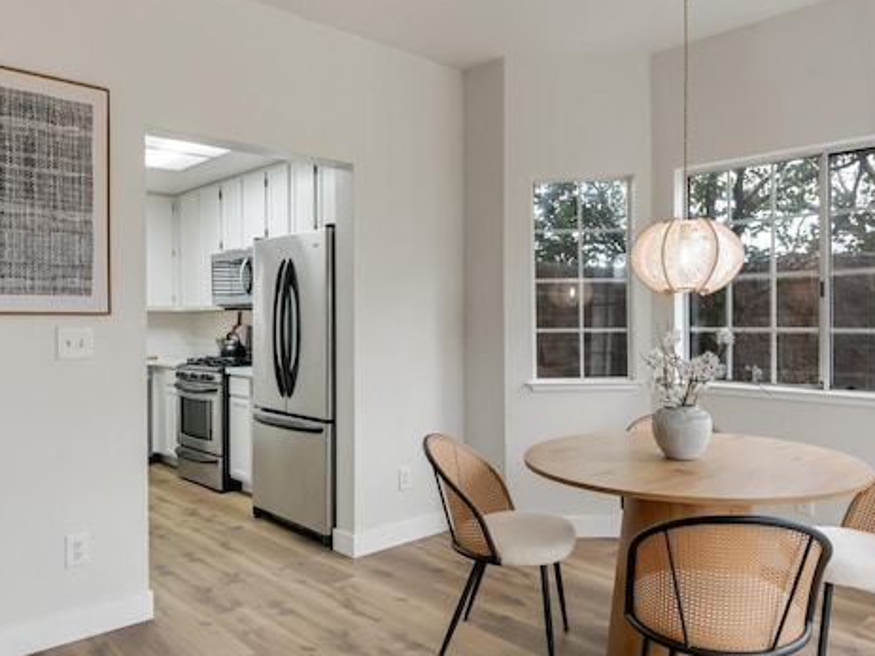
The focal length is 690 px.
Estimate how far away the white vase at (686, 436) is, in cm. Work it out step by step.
Edge pixels: (652, 432), (713, 432)
Actual span ≈ 21.2 cm
Apparent span = 713 - 652 = 61 px
Depth = focal length · actual span / apparent span = 690 · 21.2 / 61 = 239.8 cm
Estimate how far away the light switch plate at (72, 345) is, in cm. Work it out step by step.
Edge pixels: (55, 343), (94, 343)
Actual span ≈ 15.2 cm
Apparent span = 94 - 55 = 39 px
Depth = focal length · actual span / apparent span = 690 · 15.2 / 39 = 268.9 cm
